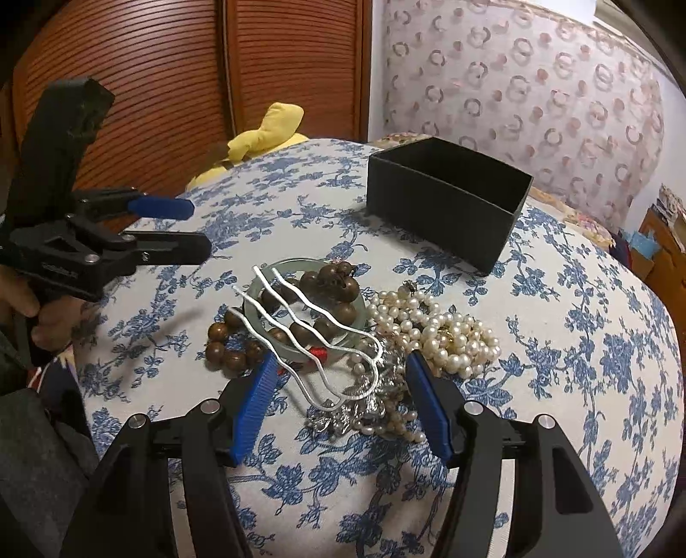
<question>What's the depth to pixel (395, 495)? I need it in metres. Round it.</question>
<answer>About 0.09m.</answer>
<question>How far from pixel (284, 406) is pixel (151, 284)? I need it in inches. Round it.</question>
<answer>Roughly 6in in a straight line.</answer>
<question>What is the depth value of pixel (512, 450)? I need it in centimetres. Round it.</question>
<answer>About 6cm from the camera.</answer>
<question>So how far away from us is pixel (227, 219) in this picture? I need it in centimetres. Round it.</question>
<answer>25cm or so.</answer>
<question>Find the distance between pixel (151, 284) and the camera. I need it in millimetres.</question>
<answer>About 185mm from the camera.</answer>
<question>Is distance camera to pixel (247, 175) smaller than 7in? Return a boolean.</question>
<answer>False</answer>
